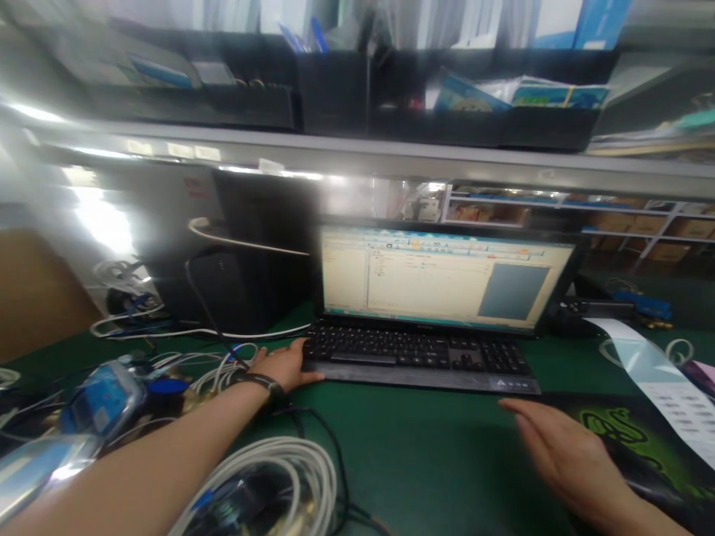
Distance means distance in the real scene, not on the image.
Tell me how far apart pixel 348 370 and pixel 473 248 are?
350mm

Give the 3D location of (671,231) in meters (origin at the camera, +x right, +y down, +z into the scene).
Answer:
(5.797, -0.928, 3.308)

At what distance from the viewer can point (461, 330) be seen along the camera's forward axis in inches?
18.30

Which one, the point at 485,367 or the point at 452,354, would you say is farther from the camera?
the point at 452,354

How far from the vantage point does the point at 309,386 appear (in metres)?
0.40

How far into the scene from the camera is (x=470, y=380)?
36.7cm

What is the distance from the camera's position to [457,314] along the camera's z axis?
0.42m

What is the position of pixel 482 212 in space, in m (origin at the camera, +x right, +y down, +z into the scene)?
(2.195, -1.307, 3.818)

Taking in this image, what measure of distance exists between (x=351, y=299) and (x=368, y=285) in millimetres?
55

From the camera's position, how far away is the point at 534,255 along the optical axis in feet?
1.09

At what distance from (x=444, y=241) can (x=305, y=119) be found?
27.5cm

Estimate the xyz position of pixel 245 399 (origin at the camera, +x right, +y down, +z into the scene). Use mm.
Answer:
(-119, 192, 289)

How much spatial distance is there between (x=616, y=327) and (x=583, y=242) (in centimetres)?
31.6

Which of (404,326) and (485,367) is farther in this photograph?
(404,326)

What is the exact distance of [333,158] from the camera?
0.34 meters

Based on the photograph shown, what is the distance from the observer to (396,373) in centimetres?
39.8

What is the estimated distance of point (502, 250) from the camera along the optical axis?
1.124ft

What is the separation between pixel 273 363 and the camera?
1.238ft

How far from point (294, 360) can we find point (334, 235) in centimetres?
26.5

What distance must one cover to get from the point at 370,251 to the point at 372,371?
0.904 ft
